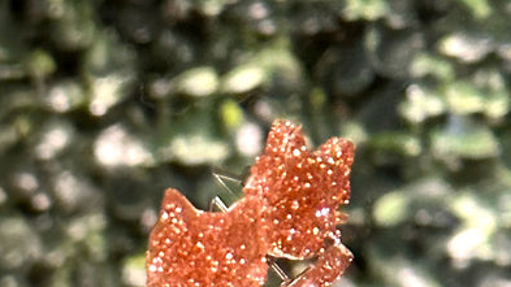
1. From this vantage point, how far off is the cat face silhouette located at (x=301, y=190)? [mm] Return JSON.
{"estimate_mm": 142}
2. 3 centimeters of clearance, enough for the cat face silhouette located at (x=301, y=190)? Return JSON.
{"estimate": true}
